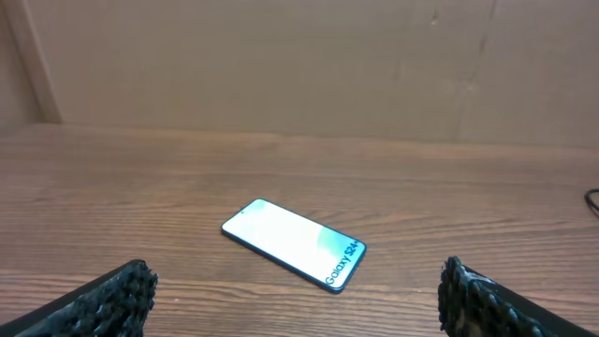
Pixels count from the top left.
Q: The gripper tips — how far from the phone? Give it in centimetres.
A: 24.2 centimetres, roughly.
